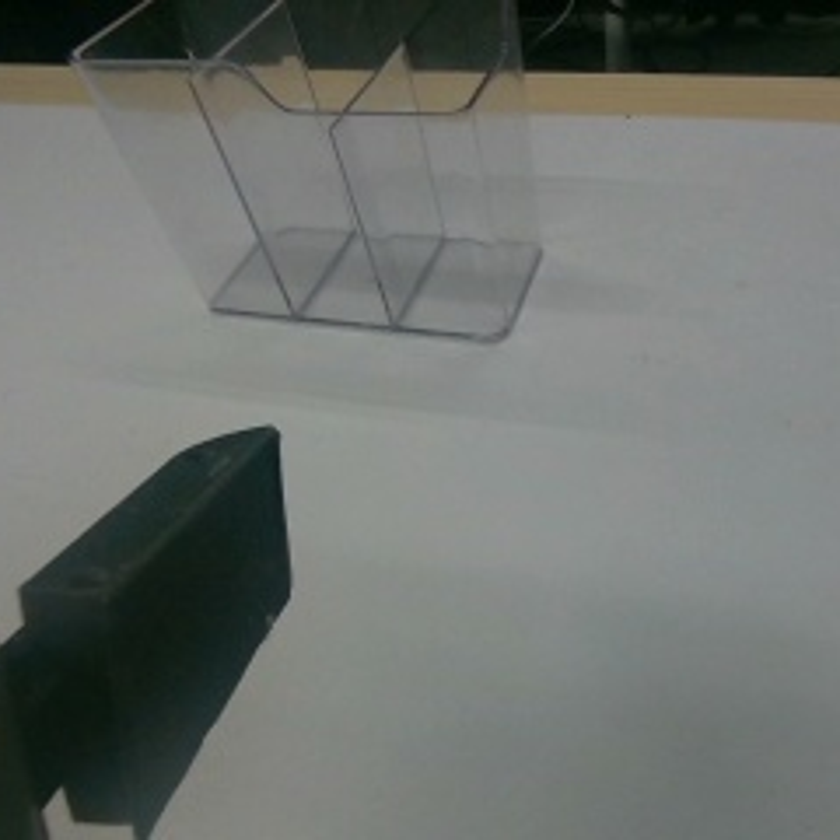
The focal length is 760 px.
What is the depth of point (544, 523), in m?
0.219
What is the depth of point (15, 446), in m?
0.263
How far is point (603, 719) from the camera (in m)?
0.180
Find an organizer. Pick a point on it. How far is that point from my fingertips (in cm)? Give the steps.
Where the fingertips would meet: pixel (583, 463), depth ≈ 11.2 cm
Organizer: pixel (316, 120), depth ≈ 21.9 cm
Forward = object depth − fingertip depth = 21.9 − 11.2 = 10.7 cm
Right of the fingertips ≈ -6.8 cm
Down from the fingertips ≈ -9.3 cm
Total distance = √(forward² + right² + down²) = √(10.7² + (-6.8)² + (-9.3)²) = 15.7 cm
